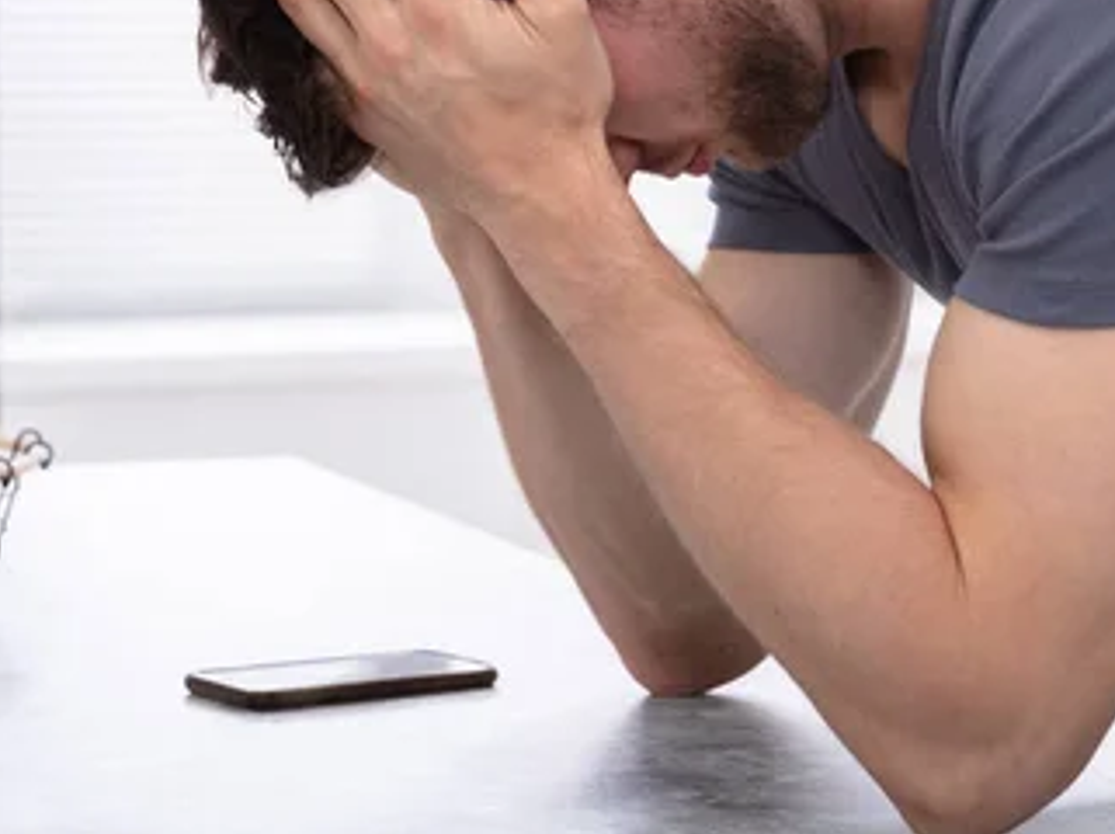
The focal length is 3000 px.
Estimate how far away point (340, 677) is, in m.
1.372
